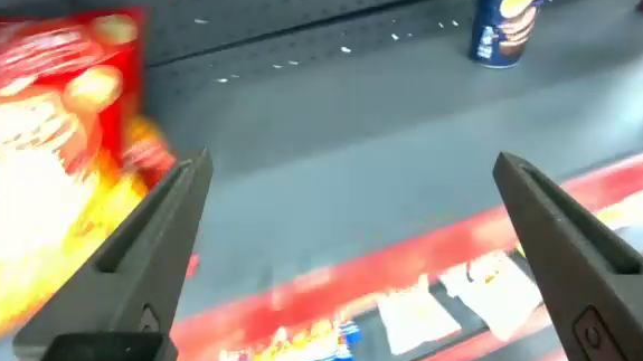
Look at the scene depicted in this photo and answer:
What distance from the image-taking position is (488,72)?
42.8 centimetres

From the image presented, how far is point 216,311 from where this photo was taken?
252mm

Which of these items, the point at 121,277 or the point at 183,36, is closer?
the point at 121,277

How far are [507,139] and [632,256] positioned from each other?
0.30 m

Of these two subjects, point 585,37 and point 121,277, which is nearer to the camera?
point 121,277

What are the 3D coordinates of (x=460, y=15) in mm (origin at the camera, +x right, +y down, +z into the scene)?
(187, -223, 484)

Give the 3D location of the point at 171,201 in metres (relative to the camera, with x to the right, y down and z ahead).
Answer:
(-0.040, 0.006, 0.100)

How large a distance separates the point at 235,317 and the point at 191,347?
0.111ft

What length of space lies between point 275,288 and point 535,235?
19.4 cm

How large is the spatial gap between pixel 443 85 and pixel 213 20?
26.3 centimetres

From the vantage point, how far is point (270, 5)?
1.308ft

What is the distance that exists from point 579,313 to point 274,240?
22.9 centimetres

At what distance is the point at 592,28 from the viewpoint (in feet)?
1.58

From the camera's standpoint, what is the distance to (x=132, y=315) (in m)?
0.07

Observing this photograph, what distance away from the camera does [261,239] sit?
0.29 m

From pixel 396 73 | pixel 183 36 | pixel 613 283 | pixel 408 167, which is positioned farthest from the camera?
pixel 396 73

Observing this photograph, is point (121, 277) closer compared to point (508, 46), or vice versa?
point (121, 277)

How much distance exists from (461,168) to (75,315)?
1.028ft

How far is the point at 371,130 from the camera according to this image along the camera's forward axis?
372 millimetres

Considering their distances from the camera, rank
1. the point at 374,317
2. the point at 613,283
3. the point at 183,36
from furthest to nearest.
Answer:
1. the point at 183,36
2. the point at 374,317
3. the point at 613,283

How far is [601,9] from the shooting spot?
511 millimetres

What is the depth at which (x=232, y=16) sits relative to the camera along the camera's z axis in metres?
0.39

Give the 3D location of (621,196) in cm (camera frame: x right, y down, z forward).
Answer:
(26.8, 1.4, 31.9)
